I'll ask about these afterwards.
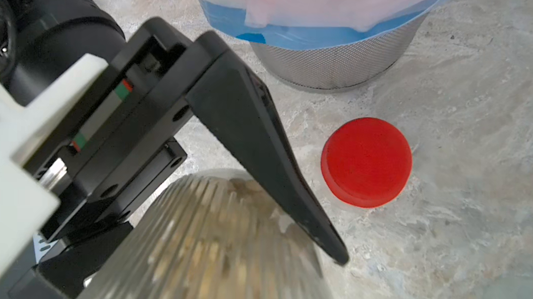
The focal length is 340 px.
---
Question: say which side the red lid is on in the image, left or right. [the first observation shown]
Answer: right

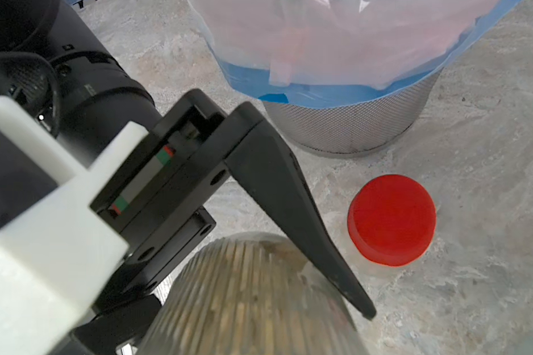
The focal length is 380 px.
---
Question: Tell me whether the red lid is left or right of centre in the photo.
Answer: right

